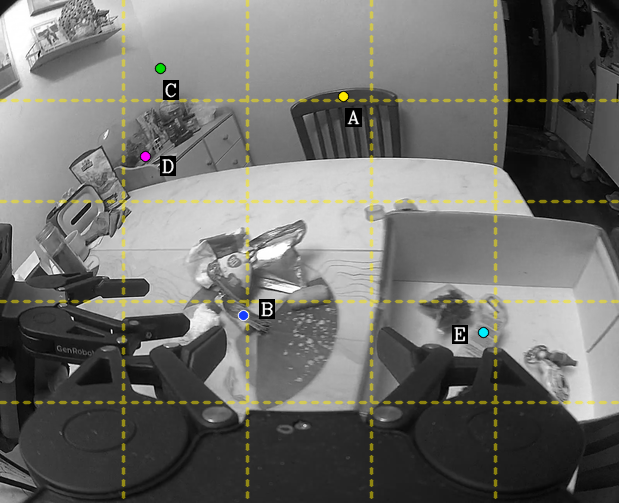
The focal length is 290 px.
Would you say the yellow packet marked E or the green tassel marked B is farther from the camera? green tassel
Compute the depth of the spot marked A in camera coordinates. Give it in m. 1.024
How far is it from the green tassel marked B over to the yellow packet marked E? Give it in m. 0.283
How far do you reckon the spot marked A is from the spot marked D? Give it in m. 0.853
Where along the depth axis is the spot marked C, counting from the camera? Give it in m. 1.084
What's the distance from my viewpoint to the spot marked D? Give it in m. 1.004
